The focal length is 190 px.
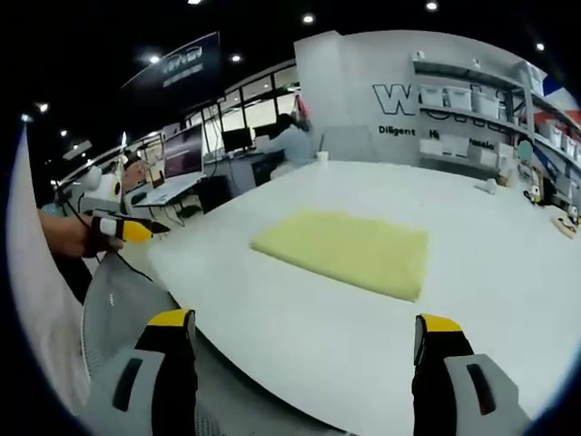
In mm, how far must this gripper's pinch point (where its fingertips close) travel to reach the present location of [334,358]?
132

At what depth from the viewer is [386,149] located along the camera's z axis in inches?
94.01

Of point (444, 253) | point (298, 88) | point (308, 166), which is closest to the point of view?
point (444, 253)

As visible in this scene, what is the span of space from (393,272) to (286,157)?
221.8 cm

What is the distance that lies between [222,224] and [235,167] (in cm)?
205.5

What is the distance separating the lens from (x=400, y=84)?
1.79 meters

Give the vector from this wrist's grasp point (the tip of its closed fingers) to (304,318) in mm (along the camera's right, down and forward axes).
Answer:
(-7, 78, 133)

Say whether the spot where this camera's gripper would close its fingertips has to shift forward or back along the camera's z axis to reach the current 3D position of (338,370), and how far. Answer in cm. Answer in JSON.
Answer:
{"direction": "forward", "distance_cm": 5.5}

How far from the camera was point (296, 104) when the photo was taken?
7.847 ft

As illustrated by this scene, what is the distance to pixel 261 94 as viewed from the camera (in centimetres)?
346.8

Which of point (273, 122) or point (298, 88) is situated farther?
point (273, 122)

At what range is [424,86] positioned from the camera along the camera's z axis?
130.5 cm

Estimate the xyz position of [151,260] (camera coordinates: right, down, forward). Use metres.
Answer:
(-0.455, 0.099, 0.444)

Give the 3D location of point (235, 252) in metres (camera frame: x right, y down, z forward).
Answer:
(-0.157, 0.058, 0.436)

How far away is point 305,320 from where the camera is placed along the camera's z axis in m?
0.26

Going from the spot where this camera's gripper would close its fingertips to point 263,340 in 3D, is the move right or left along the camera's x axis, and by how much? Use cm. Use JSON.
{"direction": "left", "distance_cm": 6.4}

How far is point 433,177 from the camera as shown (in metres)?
0.77

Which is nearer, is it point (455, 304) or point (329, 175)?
point (455, 304)

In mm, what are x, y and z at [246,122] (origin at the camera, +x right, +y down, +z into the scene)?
(-1343, -2571, 4044)

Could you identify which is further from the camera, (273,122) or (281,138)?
(273,122)

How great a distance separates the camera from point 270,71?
9.697 ft

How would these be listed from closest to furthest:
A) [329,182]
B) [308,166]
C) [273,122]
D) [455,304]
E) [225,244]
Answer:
[455,304] → [225,244] → [329,182] → [308,166] → [273,122]

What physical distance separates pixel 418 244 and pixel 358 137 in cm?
124.2

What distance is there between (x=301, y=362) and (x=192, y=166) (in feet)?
2.74

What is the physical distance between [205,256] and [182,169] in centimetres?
56.5

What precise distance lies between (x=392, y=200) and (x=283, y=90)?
3827 mm

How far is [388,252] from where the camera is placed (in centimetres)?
35.9
